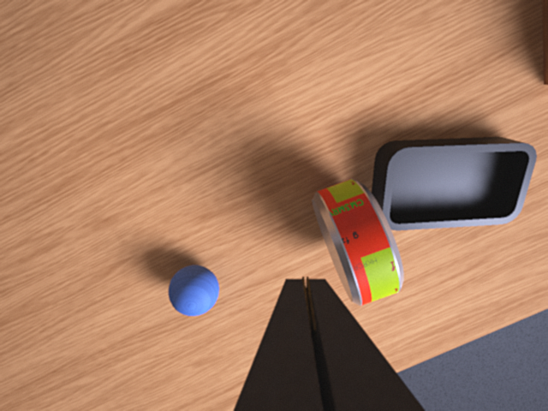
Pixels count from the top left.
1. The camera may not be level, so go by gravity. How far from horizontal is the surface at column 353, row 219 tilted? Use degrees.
Roughly 50 deg
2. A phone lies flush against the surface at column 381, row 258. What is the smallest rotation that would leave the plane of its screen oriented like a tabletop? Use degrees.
Roughly 14 deg
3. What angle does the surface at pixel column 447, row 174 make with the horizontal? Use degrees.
Roughly 0 deg
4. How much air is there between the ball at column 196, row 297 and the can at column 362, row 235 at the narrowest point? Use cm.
Roughly 9.3 cm
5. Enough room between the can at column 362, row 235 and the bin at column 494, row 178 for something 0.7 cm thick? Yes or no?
Yes
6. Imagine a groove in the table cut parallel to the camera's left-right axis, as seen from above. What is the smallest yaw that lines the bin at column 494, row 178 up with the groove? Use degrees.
Roughly 1 deg
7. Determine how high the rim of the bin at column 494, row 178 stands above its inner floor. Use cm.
Roughly 2.0 cm
